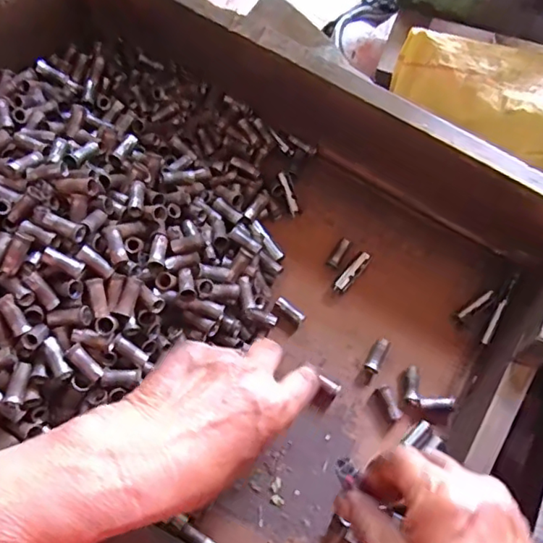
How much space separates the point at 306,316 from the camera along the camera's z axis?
1.402 feet

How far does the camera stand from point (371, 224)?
0.449 metres

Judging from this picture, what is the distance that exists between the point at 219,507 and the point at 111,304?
0.152m

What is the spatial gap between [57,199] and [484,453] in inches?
12.38

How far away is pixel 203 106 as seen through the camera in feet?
1.518

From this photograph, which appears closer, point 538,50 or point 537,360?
point 537,360

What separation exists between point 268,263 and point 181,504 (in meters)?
0.194

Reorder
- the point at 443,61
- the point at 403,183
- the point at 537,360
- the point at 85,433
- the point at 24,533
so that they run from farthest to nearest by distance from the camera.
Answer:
1. the point at 443,61
2. the point at 403,183
3. the point at 537,360
4. the point at 85,433
5. the point at 24,533

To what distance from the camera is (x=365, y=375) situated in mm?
413

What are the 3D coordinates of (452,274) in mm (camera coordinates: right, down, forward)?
(140, 2, 439)

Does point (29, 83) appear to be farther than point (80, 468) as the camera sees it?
Yes

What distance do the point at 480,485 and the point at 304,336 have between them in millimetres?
176

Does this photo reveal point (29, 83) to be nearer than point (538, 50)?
Yes

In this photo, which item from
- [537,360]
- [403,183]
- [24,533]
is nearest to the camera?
[24,533]

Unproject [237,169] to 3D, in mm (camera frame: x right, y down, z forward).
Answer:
(-27, -81, 448)

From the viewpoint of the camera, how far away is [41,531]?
9.88 inches

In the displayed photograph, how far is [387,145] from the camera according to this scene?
1.495 feet

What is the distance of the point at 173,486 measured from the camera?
0.898 ft

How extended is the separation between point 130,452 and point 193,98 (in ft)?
0.988

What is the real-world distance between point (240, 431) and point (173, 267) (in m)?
0.132

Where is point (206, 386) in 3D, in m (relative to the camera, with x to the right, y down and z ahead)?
(-0.034, 0.060, 0.299)

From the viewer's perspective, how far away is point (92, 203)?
0.375 meters

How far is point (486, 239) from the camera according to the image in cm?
44.2
